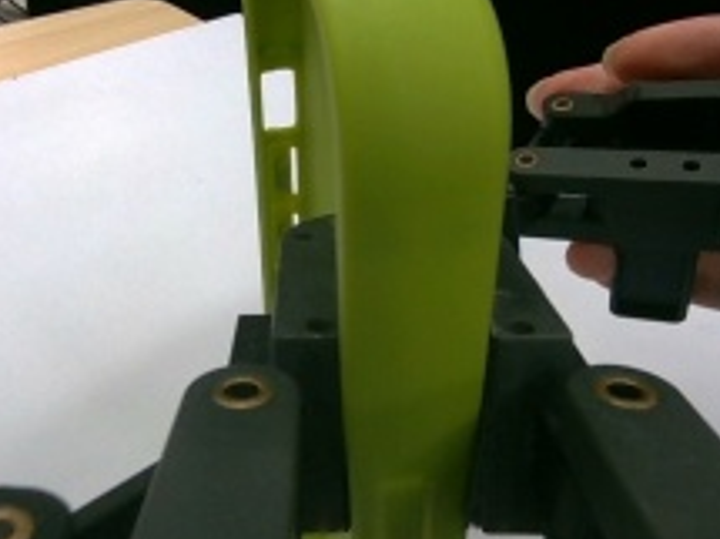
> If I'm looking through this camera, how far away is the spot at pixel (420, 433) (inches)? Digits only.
3.1
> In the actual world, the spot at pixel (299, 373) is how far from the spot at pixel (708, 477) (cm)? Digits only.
4.0
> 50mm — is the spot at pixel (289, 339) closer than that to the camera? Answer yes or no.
No.
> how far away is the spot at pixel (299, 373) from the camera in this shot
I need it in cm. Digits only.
8.0
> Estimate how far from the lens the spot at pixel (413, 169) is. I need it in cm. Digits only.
6.3
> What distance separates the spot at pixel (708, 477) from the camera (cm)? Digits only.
6.2
